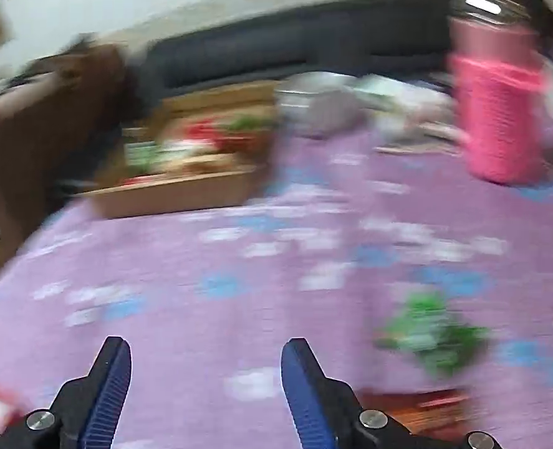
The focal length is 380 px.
depth offset the spot at column 262, row 2 relative to the spot at column 196, row 271 (mm) = 1150
nearer of the spot at column 228, row 48 and the spot at column 323, row 446 = spot at column 323, row 446
the spot at column 423, row 113 distance to camera (mm) = 388
the spot at column 472, row 218 depth from viewpoint (mm) = 281
camera range to the spot at column 412, row 304 (mm) = 224
